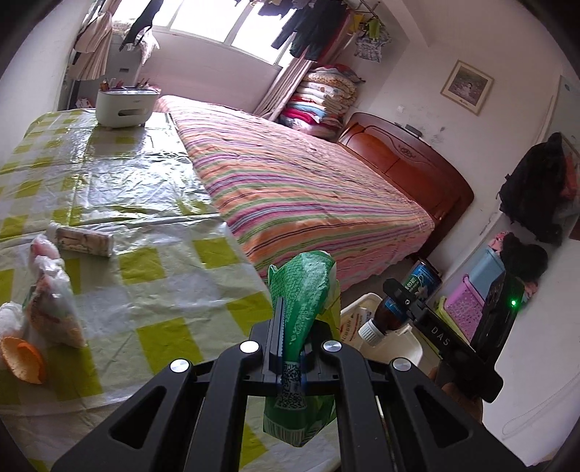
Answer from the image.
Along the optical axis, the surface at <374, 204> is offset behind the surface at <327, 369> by 972 millimetres.
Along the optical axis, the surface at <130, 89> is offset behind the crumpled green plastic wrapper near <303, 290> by 368 millimetres.
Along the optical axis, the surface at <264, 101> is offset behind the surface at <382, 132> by 397 millimetres.
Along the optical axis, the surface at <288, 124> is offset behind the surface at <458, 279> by 1497 millimetres.
